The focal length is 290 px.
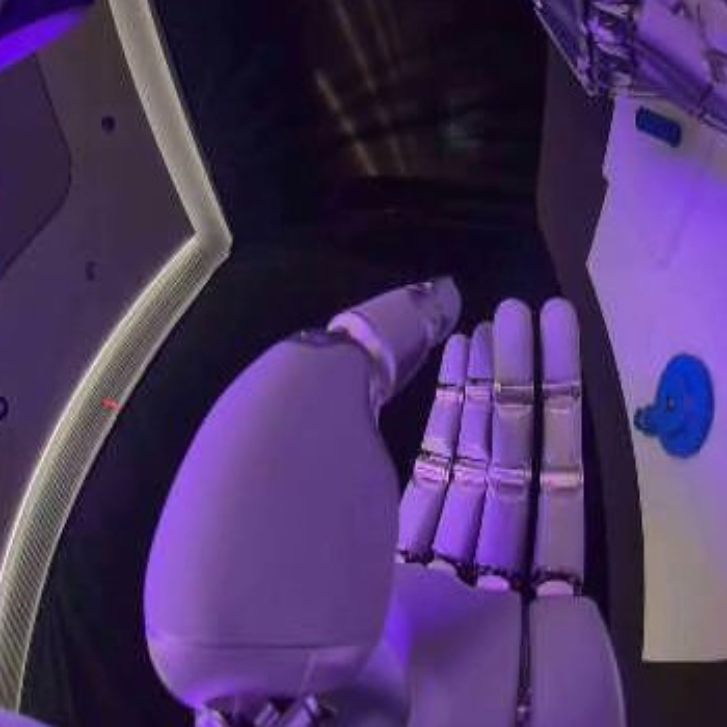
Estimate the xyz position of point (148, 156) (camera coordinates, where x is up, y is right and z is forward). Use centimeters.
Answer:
(92.7, -115.8, 114.2)

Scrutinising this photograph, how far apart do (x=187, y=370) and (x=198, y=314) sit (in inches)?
11.72

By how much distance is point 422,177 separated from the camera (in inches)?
38.92

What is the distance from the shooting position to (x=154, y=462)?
2.792 ft

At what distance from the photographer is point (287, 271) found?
3.883ft

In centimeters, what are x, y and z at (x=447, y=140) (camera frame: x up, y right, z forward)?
(63.8, 28.9, 86.9)

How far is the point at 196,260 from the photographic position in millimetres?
1358

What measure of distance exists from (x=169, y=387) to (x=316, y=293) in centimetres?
70.3

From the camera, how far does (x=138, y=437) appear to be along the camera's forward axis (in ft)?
3.08

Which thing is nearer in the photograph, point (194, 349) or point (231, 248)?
point (194, 349)

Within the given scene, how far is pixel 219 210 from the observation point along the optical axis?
4.834 feet

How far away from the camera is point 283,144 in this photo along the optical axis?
1152 millimetres

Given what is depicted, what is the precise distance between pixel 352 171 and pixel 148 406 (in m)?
1.18

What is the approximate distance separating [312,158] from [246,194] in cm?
50.3

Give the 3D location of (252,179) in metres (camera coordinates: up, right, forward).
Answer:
(0.792, -0.588, 1.341)

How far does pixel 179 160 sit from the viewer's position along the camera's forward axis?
127.8 centimetres

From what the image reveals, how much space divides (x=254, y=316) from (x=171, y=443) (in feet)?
1.66

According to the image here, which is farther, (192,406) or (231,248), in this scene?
(231,248)

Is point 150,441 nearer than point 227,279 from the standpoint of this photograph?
Yes

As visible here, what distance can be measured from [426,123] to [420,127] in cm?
2.7

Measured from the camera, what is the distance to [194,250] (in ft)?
4.46
